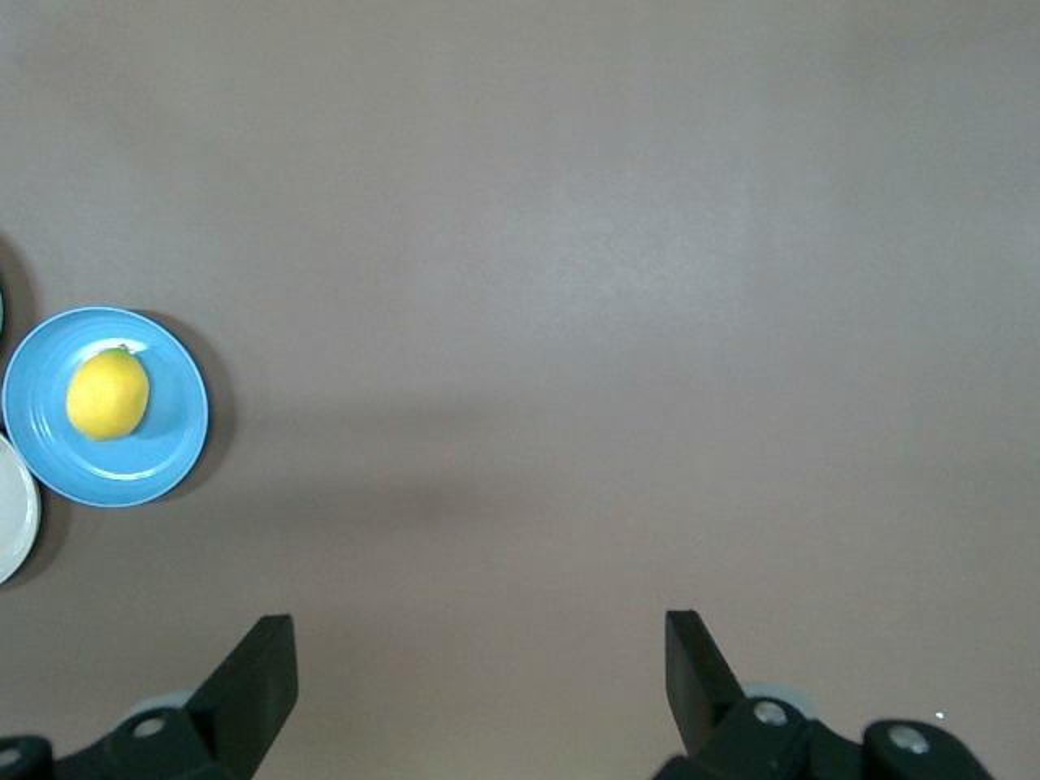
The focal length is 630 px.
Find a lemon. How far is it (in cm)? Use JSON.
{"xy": [106, 394], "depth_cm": 56.6}
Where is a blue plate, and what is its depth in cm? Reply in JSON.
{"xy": [163, 447], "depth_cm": 62.5}
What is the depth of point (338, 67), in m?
0.597
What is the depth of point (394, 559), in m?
0.655
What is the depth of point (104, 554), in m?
0.653
